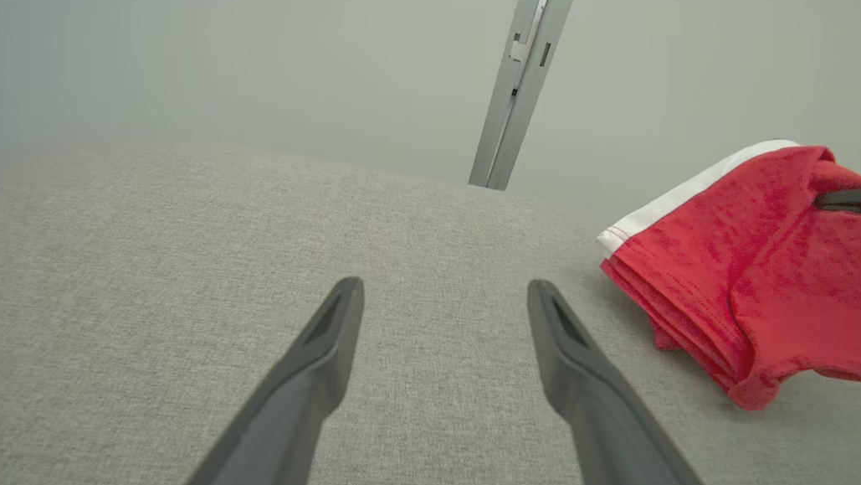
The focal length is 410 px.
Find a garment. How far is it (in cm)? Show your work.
Location: (779, 286)
Edges: (705, 171), (825, 374)
Size in pixels = √((825 − 705)² + (374 − 171)²) = 236 px
Real size ≈ 14.8 cm
Distance = focal length × real size / size in pixels = 410 × 14.8 / 236 = 25.7 cm
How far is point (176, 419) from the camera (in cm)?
17.7
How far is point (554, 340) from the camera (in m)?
0.085
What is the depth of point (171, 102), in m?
0.678
